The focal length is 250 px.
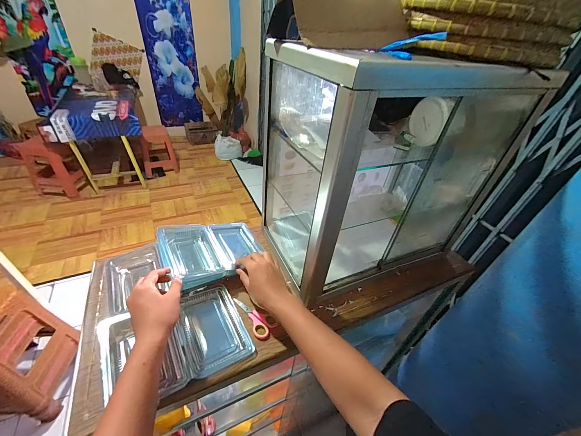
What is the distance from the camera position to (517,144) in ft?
1.763

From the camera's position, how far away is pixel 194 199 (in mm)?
2622

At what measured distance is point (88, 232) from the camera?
2.179 metres

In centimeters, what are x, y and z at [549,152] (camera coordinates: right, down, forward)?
(82.1, -20.8, 80.5)

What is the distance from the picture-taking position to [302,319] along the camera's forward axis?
18.21 inches

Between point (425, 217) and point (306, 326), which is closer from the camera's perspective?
point (306, 326)

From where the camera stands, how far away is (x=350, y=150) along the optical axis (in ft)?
1.182

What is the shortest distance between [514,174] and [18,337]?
203.3 cm

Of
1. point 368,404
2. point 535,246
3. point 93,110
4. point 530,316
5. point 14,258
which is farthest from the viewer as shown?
point 93,110

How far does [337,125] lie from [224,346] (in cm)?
45.9

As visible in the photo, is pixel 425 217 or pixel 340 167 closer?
pixel 340 167

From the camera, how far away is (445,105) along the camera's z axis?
47.9 centimetres

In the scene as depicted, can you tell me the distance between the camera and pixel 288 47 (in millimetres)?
423

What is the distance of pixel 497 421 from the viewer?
0.650m

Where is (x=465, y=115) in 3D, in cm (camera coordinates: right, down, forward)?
(32.3, -19.0, 46.7)

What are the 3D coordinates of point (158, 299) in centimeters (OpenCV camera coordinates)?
(-22.8, 14.0, 43.0)

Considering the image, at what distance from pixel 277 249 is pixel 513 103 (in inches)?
24.08

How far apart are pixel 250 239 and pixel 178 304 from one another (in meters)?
0.307

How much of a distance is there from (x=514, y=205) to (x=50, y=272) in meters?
2.716

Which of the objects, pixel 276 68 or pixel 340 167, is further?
pixel 276 68

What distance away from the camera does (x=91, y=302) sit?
553 mm

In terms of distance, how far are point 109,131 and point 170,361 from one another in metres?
2.519

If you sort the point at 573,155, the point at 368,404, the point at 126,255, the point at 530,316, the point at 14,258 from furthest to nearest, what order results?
the point at 14,258 → the point at 573,155 → the point at 126,255 → the point at 530,316 → the point at 368,404
